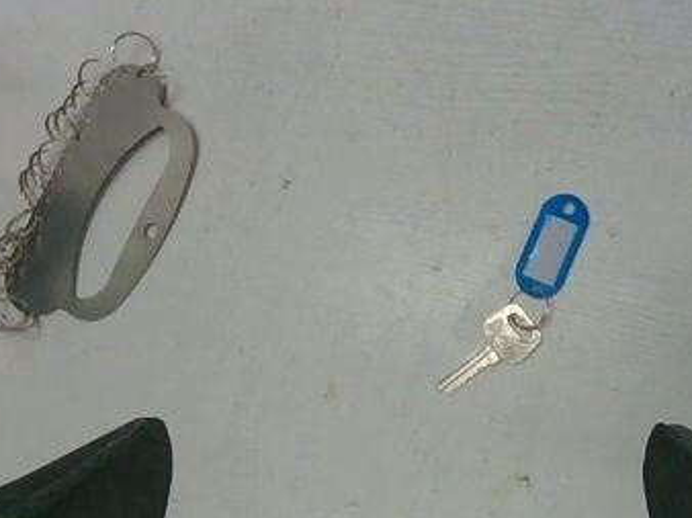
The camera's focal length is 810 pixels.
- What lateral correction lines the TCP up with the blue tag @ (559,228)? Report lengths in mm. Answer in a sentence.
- The lateral move that lines the hand up with the blue tag @ (559,228) is 65 millimetres right.
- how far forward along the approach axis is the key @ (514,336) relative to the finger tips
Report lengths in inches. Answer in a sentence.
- Along the tool axis, the key @ (514,336) sits beyond the tool tip by 6.0 inches.
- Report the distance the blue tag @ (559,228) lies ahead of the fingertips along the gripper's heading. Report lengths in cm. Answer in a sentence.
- For the fingertips to be even with the blue tag @ (559,228), the arm must advance 19.1 centimetres.
